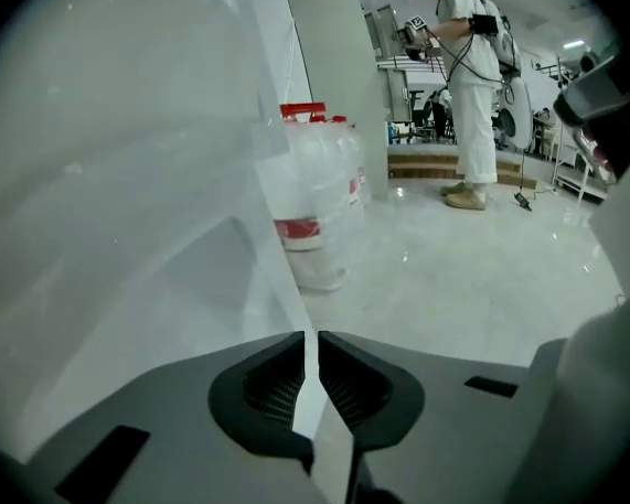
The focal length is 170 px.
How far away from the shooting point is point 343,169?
417 millimetres

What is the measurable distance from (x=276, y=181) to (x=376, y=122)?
37.61 inches

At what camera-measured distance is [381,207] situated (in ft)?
3.332

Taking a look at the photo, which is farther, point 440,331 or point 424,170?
point 424,170

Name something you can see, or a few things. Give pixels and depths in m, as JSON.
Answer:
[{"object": "bottles", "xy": [313, 199], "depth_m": 0.381}]

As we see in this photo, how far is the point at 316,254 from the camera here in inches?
18.47

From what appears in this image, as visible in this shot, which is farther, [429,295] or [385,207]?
[385,207]

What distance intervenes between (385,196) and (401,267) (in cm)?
78.2

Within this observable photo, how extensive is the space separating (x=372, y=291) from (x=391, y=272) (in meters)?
0.108

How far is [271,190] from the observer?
0.382 meters

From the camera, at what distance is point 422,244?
624 millimetres

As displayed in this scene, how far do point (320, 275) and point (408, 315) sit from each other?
0.272 metres

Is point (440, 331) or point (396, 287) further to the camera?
point (396, 287)

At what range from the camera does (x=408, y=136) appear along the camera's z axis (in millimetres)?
2547

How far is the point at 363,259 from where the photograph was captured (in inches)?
23.98

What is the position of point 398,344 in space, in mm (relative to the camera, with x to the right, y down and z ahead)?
(190, 210, 327)

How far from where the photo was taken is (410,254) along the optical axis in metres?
0.585

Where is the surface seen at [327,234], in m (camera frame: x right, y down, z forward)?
(0.033, -0.048, 0.445)
